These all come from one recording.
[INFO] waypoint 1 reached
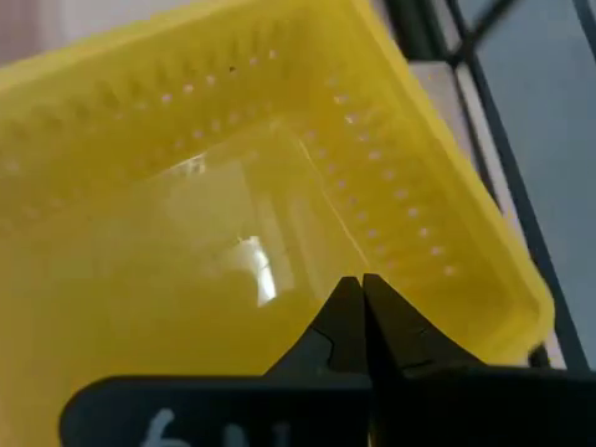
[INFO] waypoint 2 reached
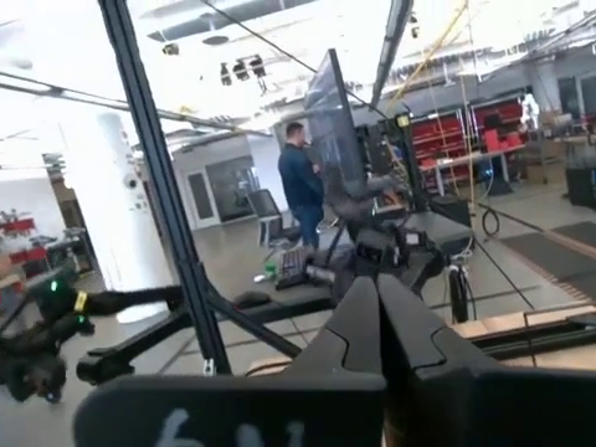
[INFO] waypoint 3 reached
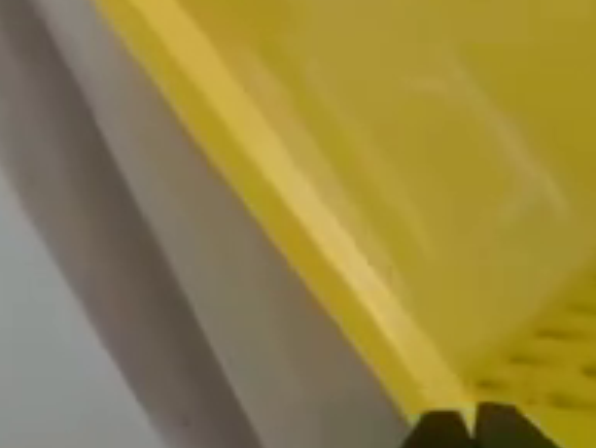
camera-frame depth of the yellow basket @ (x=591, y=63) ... 217 mm.
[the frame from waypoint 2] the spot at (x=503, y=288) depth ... 3002 mm.
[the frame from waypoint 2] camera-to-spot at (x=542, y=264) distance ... 3238 mm.
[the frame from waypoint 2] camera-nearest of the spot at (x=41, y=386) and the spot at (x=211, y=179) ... The spot at (x=41, y=386).
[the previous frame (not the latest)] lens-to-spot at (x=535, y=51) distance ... 4443 mm.
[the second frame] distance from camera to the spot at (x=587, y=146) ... 4362 mm.
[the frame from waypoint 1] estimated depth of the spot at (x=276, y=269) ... 196 mm.
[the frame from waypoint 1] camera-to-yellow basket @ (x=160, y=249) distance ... 189 mm.
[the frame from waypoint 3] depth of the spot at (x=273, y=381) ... 232 mm.
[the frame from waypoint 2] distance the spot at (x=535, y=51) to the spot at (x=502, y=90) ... 560 mm.
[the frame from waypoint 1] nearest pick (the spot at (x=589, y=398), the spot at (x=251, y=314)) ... The spot at (x=589, y=398).
